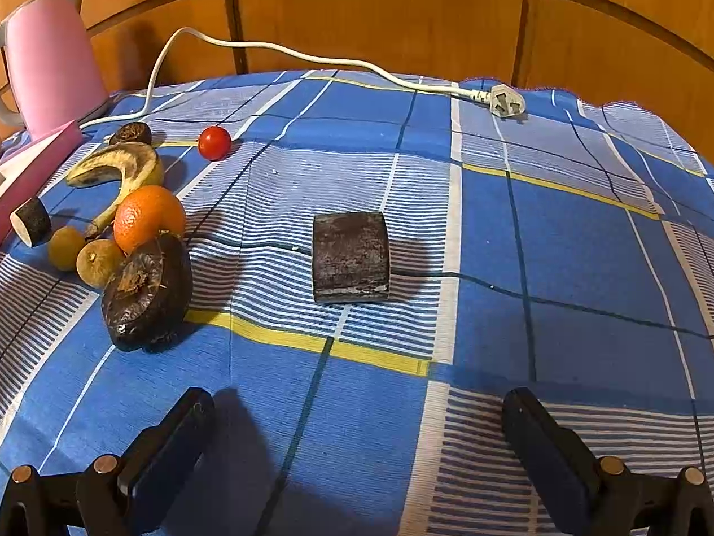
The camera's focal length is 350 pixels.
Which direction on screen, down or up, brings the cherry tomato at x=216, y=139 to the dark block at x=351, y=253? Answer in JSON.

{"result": "down"}

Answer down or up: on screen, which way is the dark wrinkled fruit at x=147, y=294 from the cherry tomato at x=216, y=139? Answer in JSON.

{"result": "down"}

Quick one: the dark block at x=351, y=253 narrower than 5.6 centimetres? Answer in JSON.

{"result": true}

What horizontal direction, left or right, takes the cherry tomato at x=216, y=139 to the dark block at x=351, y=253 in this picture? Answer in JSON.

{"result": "right"}

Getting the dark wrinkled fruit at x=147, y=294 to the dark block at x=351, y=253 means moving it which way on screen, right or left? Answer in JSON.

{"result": "right"}

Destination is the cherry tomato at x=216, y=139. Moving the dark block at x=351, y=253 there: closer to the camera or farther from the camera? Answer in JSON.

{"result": "farther"}

